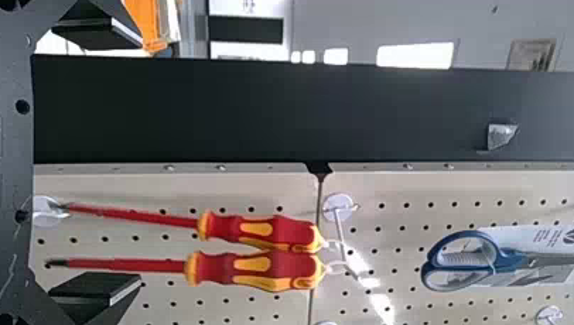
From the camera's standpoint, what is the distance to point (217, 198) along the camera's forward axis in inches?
12.04

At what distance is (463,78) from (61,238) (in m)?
0.448

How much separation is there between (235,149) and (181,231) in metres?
0.100

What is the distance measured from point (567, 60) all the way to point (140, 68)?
1.918 meters

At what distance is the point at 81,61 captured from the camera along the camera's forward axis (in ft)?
0.940

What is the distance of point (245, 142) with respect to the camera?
1.070ft

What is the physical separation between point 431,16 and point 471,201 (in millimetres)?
1275

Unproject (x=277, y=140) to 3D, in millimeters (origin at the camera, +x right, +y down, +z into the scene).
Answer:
(-10, -24, 329)

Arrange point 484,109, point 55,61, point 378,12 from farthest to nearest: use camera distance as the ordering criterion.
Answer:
1. point 378,12
2. point 484,109
3. point 55,61

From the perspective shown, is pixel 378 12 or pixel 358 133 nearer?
pixel 358 133

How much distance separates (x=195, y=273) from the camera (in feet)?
0.709

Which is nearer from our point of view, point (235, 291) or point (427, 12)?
point (235, 291)

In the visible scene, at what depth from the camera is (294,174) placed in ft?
1.012

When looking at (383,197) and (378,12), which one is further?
(378,12)

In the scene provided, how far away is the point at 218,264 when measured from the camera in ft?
0.726

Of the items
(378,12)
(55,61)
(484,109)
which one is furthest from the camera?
(378,12)

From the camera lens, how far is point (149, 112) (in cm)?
30.7

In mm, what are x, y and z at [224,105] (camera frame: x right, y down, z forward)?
(-64, -58, 312)

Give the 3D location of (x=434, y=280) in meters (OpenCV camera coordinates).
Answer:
(0.130, 0.104, 0.266)

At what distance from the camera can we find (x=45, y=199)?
11.08 inches

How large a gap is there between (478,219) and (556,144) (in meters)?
0.140

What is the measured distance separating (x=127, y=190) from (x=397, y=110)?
0.946 ft

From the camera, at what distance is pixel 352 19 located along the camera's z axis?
1.301m
